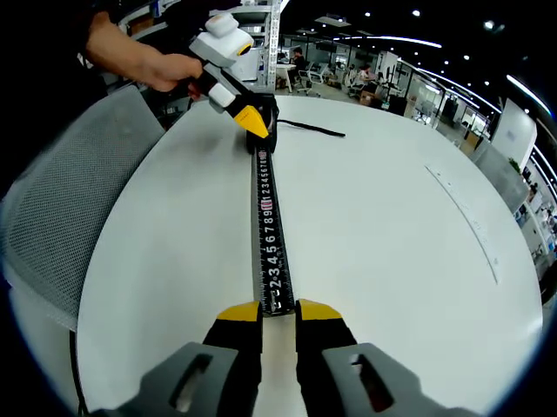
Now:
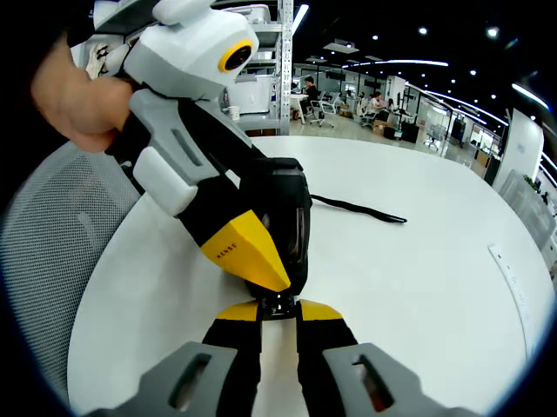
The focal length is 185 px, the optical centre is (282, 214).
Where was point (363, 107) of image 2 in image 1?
[351, 78]
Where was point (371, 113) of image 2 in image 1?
[359, 84]
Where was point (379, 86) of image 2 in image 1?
[370, 60]
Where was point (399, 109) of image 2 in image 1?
[387, 82]
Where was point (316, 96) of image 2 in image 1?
[304, 66]
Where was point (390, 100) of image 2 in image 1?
[379, 73]
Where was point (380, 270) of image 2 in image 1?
[320, 152]
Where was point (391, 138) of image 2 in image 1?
[377, 108]
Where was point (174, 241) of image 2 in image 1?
[200, 143]
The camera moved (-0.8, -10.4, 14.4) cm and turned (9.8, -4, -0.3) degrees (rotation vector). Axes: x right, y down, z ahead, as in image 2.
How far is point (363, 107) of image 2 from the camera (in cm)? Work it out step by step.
Match in image 1: (351, 78)
Lens distortion: too large to triangulate
Depth by eye ≈ 419.3 cm
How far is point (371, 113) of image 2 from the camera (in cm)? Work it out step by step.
Match in image 1: (359, 84)
Lens distortion: too large to triangulate
Depth by eye ≈ 410.7 cm
